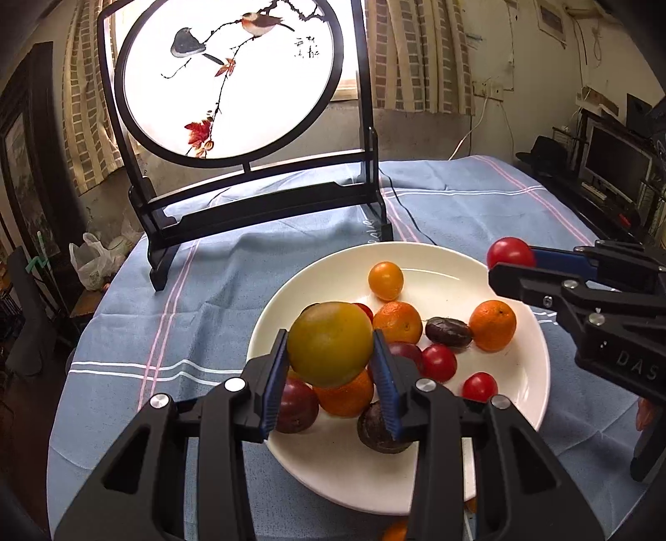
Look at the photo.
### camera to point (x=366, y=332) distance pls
10.8 centimetres, roughly.

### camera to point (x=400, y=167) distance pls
53.3 centimetres, roughly.

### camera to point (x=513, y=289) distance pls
10.2 centimetres, roughly.

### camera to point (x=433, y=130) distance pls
90.6 centimetres, roughly.

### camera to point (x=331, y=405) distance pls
15.6 centimetres, roughly.

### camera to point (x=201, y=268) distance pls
32.9 centimetres, roughly.

